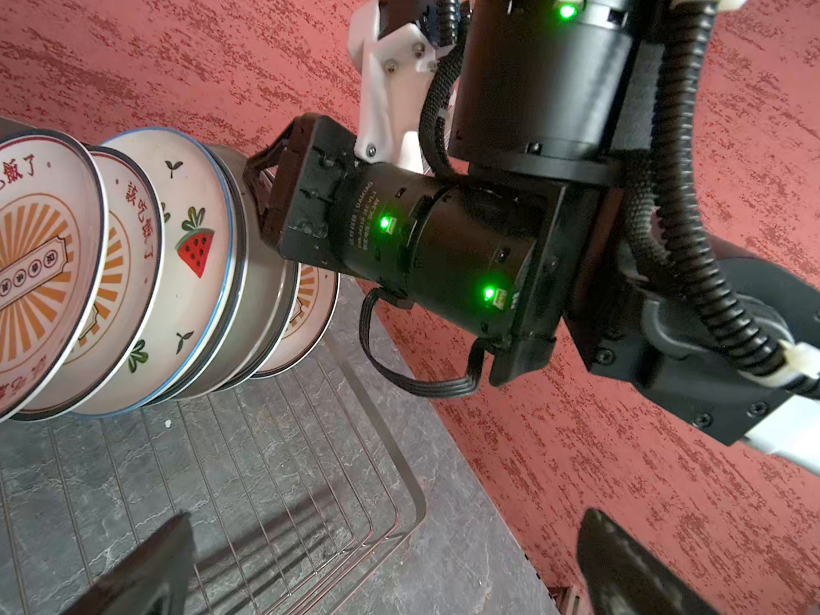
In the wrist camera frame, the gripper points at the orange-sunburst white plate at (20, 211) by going up.
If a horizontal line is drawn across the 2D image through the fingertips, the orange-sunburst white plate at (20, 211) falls above it.
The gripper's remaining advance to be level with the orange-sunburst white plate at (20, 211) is 0.197 m.
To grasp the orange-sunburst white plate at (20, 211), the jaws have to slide left.
